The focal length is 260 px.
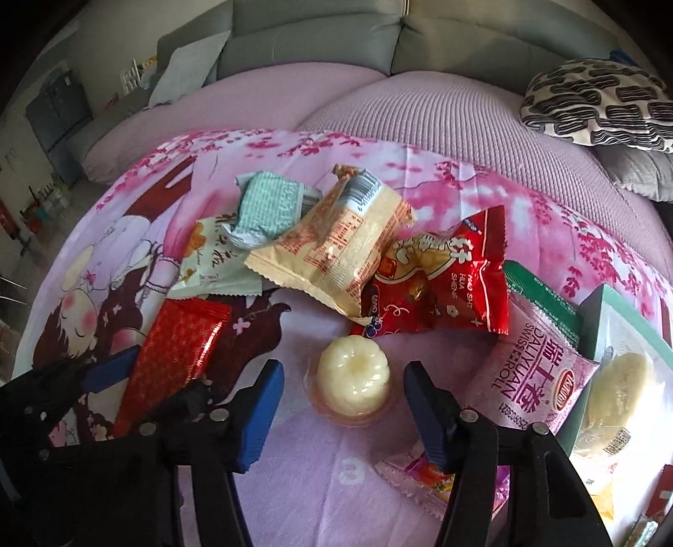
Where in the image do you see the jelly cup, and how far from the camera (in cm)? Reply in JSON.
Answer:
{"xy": [356, 379], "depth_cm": 9.6}

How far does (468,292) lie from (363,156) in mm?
182

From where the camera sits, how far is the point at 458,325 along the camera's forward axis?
104 millimetres

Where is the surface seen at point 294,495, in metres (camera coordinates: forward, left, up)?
(0.096, 0.022, -0.096)

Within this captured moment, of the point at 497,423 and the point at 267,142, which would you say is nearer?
the point at 497,423

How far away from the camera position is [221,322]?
0.137 m

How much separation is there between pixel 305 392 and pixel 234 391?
0.132 ft

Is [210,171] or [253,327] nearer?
[253,327]

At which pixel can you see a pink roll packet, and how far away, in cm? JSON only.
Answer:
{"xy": [530, 370], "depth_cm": 8.1}

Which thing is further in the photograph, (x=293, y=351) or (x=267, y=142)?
(x=267, y=142)

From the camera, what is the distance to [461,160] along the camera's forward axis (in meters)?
0.221

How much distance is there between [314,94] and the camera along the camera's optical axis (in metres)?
0.409

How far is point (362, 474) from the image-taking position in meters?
0.100

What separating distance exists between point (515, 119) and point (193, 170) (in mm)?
452

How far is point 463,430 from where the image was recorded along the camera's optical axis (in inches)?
2.65

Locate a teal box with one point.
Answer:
(597, 320)

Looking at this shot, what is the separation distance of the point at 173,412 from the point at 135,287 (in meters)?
0.127

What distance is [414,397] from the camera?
94mm

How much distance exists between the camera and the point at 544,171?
208mm

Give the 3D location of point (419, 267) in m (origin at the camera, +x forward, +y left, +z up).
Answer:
(0.119, -0.037, 0.014)
